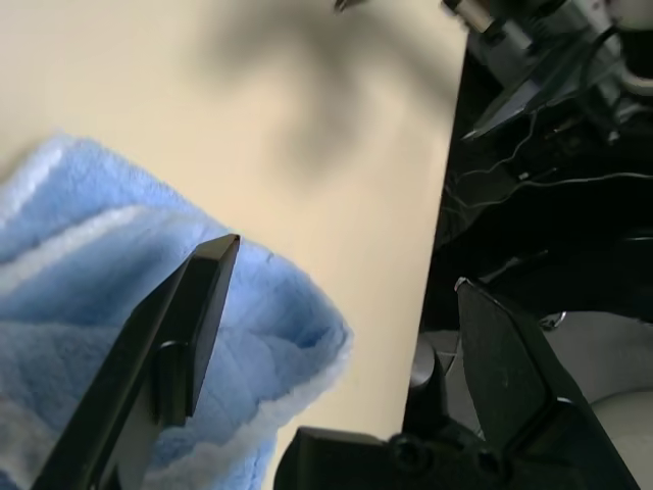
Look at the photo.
Camera distance of point (188, 287)?
[A] 0.09 m [B] 0.17 m
[A]
I'd like to know the distance between point (365, 448) and point (142, 319).
[A] 0.09 m [B] 0.05 m
[B]
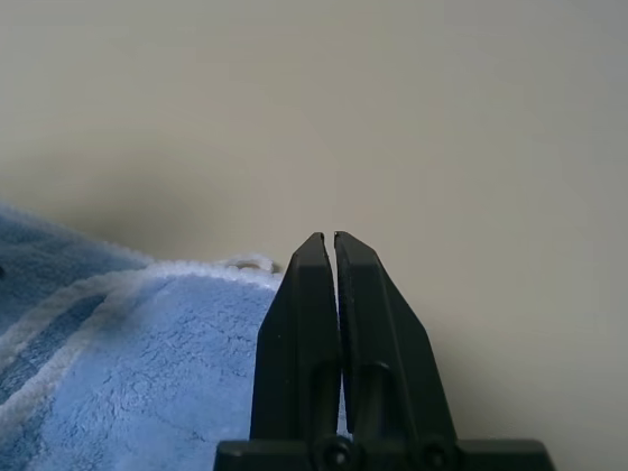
Camera distance of point (72, 46)?
[A] 0.17 m [B] 0.63 m [C] 0.33 m
[C]
I'd like to know the distance between point (188, 31) and point (559, 343).
[A] 0.15 m [B] 0.32 m
[B]
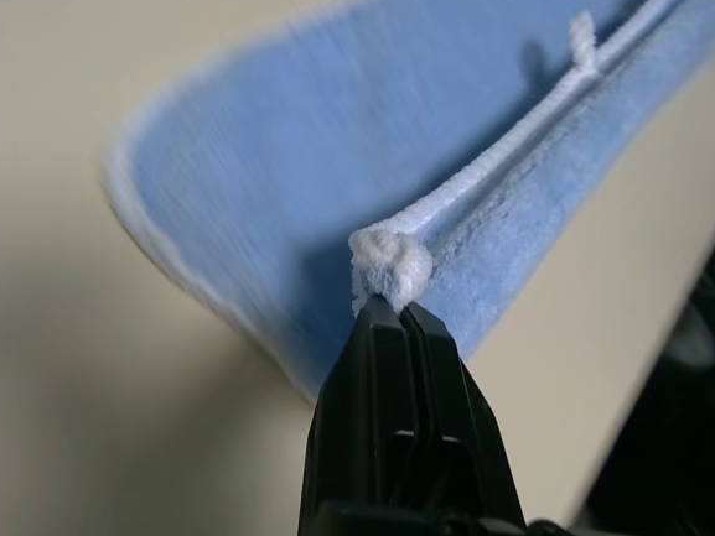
Camera distance of point (439, 159)?
[A] 0.22 m [B] 0.37 m
[A]
I'd like to know the distance between point (165, 274) and point (302, 404).
[A] 0.06 m [B] 0.11 m
[A]
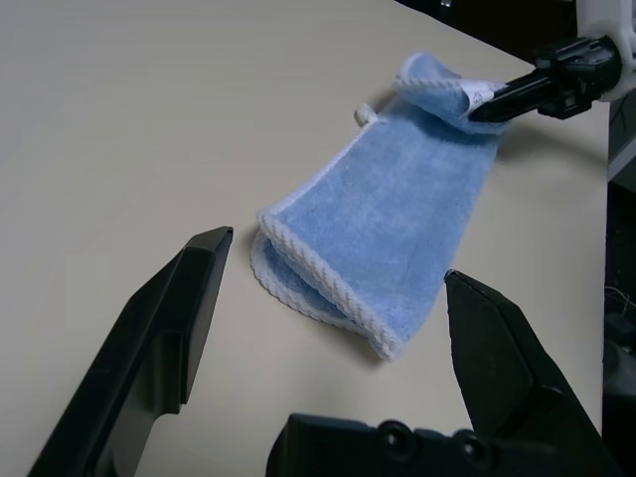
Camera distance of point (612, 45)?
[A] 0.33 m [B] 0.70 m
[A]
I'd like to know the distance between point (391, 367) and point (612, 45).
[A] 1.88 m [B] 0.60 m [C] 0.34 m [D] 1.06 m
[C]
